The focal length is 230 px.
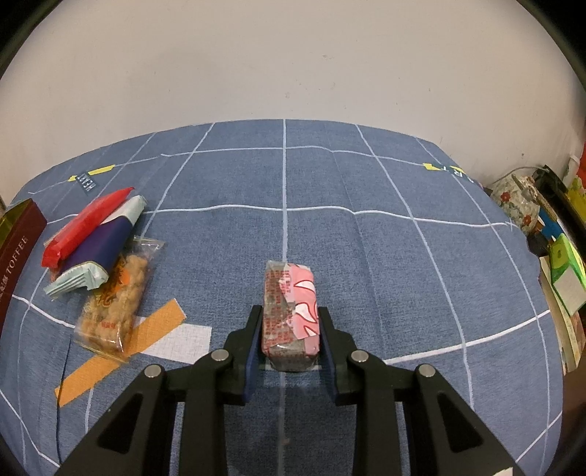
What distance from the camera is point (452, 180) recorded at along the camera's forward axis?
250mm

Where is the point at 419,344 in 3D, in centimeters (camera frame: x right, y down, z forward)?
(8.1, 5.8, 11.5)

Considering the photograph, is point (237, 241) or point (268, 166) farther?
point (268, 166)

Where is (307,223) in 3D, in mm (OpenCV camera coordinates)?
(15, -23, 179)

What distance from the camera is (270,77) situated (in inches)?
11.38

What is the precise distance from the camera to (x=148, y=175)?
232 millimetres

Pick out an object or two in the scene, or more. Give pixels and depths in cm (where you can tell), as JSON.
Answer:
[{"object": "pink-wrapped bar", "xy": [291, 311], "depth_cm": 9.9}, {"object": "clear peanut-brittle packet", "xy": [113, 300]}, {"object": "navy packet", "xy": [97, 249], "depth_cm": 11.4}, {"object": "red bar", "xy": [86, 223]}]

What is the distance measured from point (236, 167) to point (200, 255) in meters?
0.125

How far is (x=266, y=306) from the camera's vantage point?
0.101m

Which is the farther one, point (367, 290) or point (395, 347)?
point (367, 290)

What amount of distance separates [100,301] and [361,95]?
439 millimetres

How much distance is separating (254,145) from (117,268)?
22.8 cm

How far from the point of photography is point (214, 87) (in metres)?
0.295

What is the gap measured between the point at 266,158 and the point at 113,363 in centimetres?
25.1

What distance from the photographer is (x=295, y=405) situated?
0.096m

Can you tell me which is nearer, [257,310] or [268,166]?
[257,310]

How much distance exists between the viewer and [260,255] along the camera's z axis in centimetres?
15.8

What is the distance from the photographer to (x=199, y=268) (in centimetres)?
14.9
